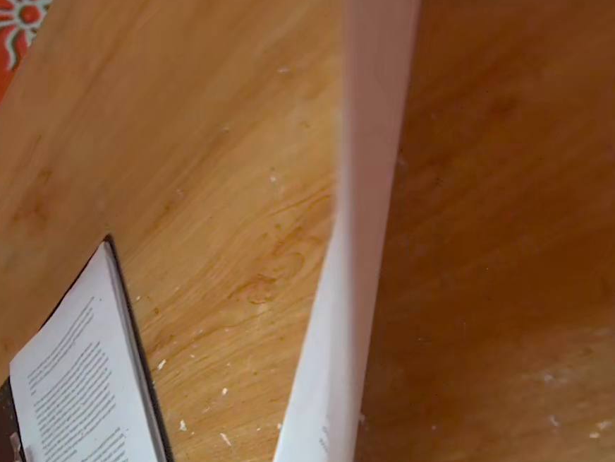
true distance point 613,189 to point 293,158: 15.1 cm
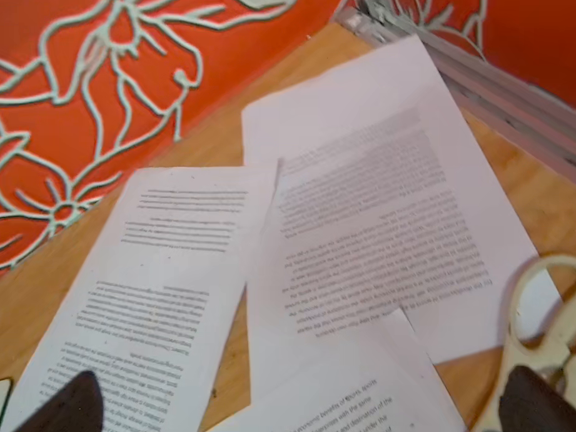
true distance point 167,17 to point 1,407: 38.8 cm
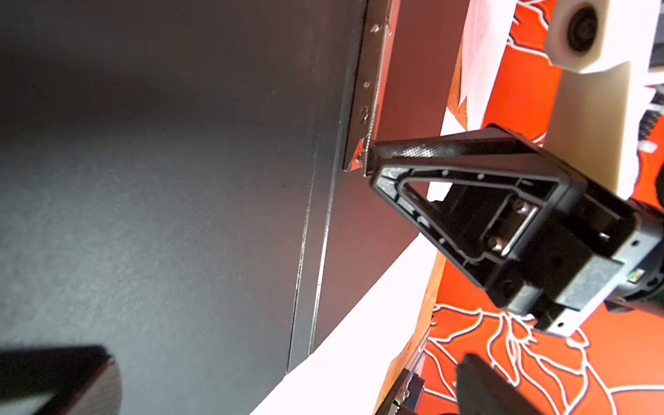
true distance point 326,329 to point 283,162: 13.4 cm
